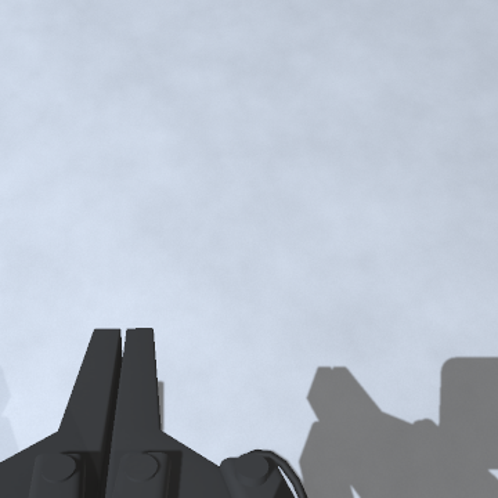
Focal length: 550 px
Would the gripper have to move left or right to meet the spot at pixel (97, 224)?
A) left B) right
A) left
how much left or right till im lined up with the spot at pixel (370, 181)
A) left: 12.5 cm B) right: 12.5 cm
B) right: 12.5 cm
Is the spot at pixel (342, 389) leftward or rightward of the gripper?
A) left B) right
B) right
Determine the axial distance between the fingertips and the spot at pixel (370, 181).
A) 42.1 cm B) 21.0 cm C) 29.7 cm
B) 21.0 cm
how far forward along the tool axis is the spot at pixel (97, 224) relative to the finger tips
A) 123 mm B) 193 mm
B) 193 mm
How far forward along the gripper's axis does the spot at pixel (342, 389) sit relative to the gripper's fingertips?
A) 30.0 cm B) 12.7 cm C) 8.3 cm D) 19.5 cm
B) 12.7 cm
